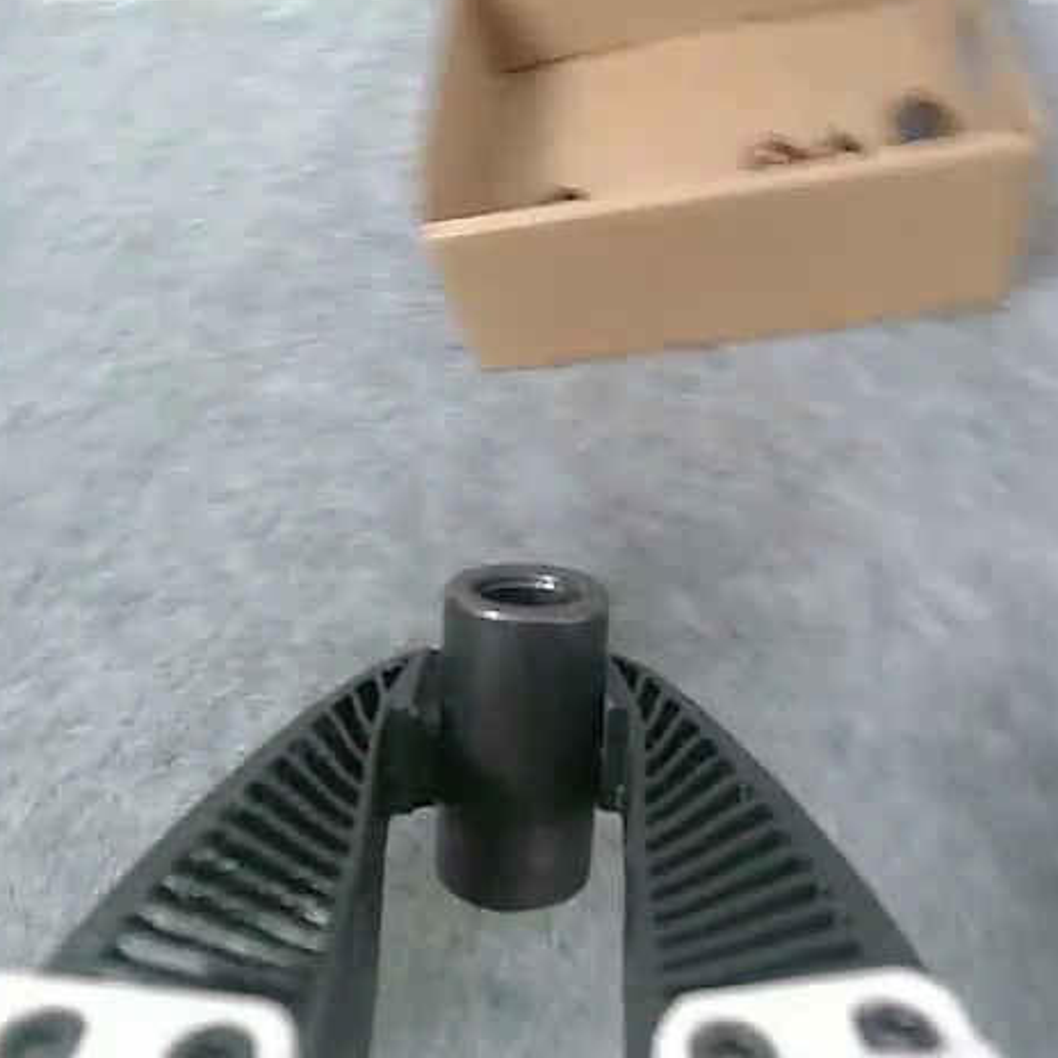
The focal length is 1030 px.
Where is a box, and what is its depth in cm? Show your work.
Location: (603, 220)
Edges: (425, 165), (1031, 165)
Apparent span = 1031 - 425 = 606 px
Physical span: about 19.5 cm
Depth = focal length * physical span / apparent span = 1030 * 19.5 / 606 = 33.1 cm
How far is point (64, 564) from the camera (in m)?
0.37
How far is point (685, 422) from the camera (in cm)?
35.2
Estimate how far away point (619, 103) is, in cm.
44.8
